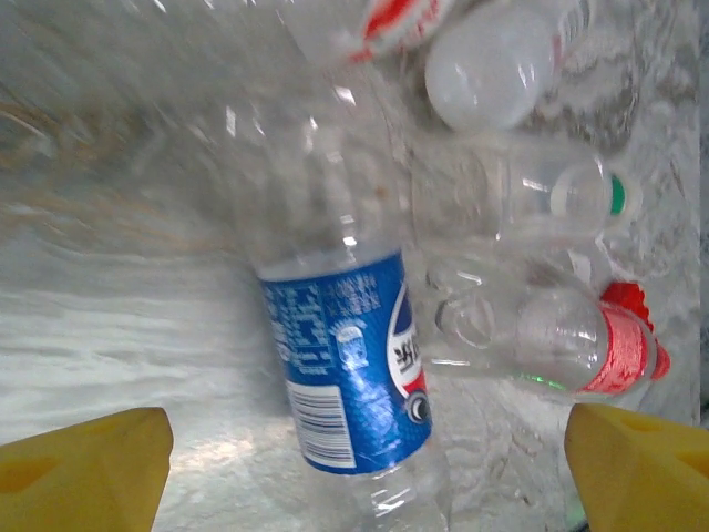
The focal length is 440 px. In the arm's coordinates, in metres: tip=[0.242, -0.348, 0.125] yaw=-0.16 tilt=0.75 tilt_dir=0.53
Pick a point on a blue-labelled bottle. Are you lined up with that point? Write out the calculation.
Blue-labelled bottle: pixel (352, 382)
Spot straight below the gripper: (216, 350)
Offset right in the image ≈ 0.030 m
Offset up in the image ≈ -0.005 m
Image right, in the arm's axes = (cos(yaw), sin(yaw)) = (cos(-0.16), sin(-0.16)) = (0.987, -0.159)
Image up, in the arm's axes = (-sin(yaw), cos(yaw)) = (0.159, 0.987)
Move = offset right × image right + offset up × image up = 0.030 × (0.987, -0.159) + (-0.005) × (0.159, 0.987) = (0.029, -0.010) m
Target = tip + move = (0.242, -0.348) + (0.029, -0.010) = (0.271, -0.358) m
Distance to move = √(0.029² + (-0.010)²) = 0.031 m
Lined up (within 0.02 m)? 0.031 ≥ 0.02, so no
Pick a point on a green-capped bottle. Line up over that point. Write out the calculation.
Green-capped bottle: pixel (521, 200)
Spot straight below the gripper: (216, 350)
Offset right in the image ≈ 0.141 m
Offset up in the image ≈ 0.069 m
Image right, in the arm's axes = (cos(yaw), sin(yaw)) = (cos(-0.16), sin(-0.16)) = (0.987, -0.159)
Image up, in the arm's axes = (-sin(yaw), cos(yaw)) = (0.159, 0.987)
Move = offset right × image right + offset up × image up = 0.141 × (0.987, -0.159) + 0.069 × (0.159, 0.987) = (0.150, 0.046) m
Target = tip + move = (0.242, -0.348) + (0.150, 0.046) = (0.392, -0.302) m
Distance to move = √(0.150² + 0.046²) = 0.157 m
Lined up already (within 0.02 m)? 0.157 ≥ 0.02, so no
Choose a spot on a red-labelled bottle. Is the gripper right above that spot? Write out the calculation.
Red-labelled bottle: pixel (582, 344)
Spot straight below the gripper: (216, 350)
Offset right in the image ≈ 0.179 m
Offset up in the image ≈ -0.008 m
Image right, in the arm's axes = (cos(yaw), sin(yaw)) = (cos(-0.16), sin(-0.16)) = (0.987, -0.159)
Image up, in the arm's axes = (-sin(yaw), cos(yaw)) = (0.159, 0.987)
Move = offset right × image right + offset up × image up = 0.179 × (0.987, -0.159) + (-0.008) × (0.159, 0.987) = (0.175, -0.036) m
Target = tip + move = (0.242, -0.348) + (0.175, -0.036) = (0.417, -0.384) m
Distance to move = √(0.175² + (-0.036)²) = 0.179 m
Lined up (within 0.02 m)? 0.179 ≥ 0.02, so no
